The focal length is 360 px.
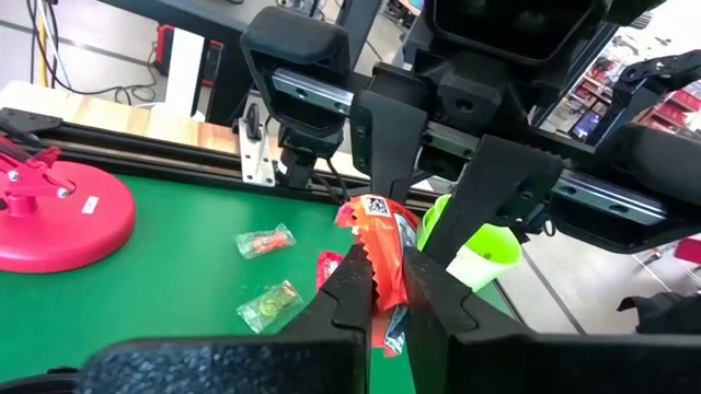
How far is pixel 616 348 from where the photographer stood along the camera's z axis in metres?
0.04

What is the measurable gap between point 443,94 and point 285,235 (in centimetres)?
40.1

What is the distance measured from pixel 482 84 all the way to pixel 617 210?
75 millimetres

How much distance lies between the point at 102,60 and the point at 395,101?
2703 millimetres

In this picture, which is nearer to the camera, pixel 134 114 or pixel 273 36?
pixel 273 36

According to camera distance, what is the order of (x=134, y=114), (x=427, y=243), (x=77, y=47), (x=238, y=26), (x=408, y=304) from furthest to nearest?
1. (x=77, y=47)
2. (x=238, y=26)
3. (x=134, y=114)
4. (x=427, y=243)
5. (x=408, y=304)

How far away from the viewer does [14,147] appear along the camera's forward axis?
0.31m

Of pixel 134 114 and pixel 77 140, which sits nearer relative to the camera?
pixel 77 140

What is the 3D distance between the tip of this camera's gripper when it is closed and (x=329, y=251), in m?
0.42

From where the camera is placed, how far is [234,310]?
15.53 inches

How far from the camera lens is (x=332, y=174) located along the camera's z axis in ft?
2.16

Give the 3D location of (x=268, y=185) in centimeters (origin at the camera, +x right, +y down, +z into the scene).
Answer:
(-13.2, -2.4, 55.5)

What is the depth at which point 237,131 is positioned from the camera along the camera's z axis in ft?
2.17

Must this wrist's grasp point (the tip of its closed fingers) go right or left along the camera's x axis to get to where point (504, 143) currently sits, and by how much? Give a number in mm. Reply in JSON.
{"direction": "right", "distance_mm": 42}

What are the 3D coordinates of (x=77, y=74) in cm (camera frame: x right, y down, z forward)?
(-155.2, -70.7, 197.1)

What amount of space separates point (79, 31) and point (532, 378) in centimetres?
311.0

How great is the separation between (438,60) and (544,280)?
8.590ft

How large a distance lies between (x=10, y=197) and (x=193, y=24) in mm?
491

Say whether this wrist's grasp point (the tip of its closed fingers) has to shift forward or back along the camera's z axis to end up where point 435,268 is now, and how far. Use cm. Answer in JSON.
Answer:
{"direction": "back", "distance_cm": 2.1}

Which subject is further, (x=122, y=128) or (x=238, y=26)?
(x=238, y=26)

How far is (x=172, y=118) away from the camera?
2.006ft

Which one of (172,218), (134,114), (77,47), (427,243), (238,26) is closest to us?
(427,243)

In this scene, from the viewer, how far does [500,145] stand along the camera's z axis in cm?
12.2

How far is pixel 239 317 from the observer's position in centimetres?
39.0

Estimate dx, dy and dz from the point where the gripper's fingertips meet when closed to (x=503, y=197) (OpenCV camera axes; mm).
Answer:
(43, -20, 16)

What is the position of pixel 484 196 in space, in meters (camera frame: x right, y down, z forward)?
(0.047, -0.002, 0.127)

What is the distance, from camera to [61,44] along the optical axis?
2115mm
